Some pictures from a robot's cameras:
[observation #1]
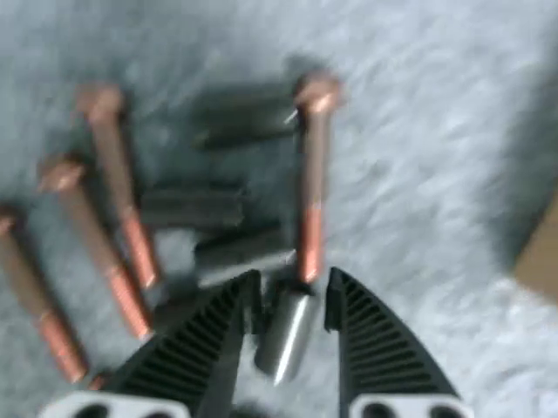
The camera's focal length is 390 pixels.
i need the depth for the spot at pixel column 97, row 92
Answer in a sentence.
It's roughly 138 mm from the lens.
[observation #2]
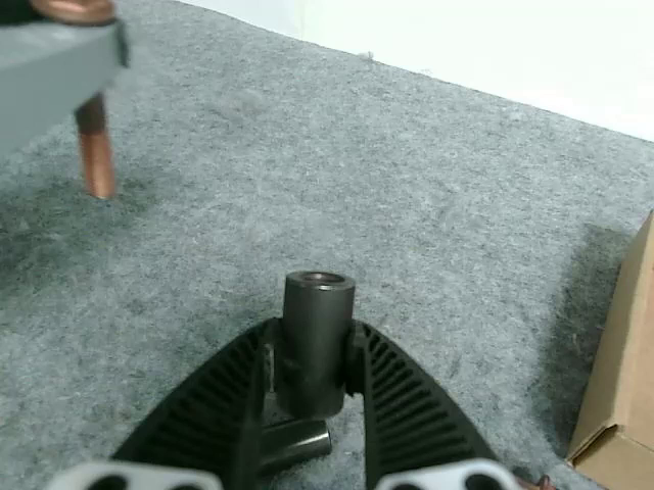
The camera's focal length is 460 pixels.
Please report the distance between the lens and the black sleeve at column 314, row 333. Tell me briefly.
Maybe 121 mm.
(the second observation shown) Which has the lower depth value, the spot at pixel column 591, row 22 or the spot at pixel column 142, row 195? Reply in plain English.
The spot at pixel column 142, row 195, by the look of it.
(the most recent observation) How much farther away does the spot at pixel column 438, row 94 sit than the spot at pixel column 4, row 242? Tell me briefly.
Around 162 mm, I think.
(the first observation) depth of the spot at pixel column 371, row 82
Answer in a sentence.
I'd say 146 mm.
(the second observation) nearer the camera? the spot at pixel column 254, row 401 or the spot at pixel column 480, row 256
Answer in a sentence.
The spot at pixel column 254, row 401 is closer.
